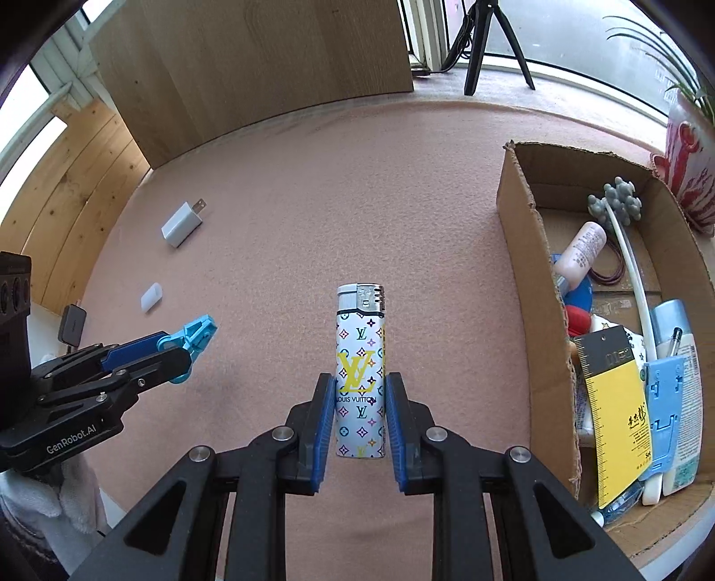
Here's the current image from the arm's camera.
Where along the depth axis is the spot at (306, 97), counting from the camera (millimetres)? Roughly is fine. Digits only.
322

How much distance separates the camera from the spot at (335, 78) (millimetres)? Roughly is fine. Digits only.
293

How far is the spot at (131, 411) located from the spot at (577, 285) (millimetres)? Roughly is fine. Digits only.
396

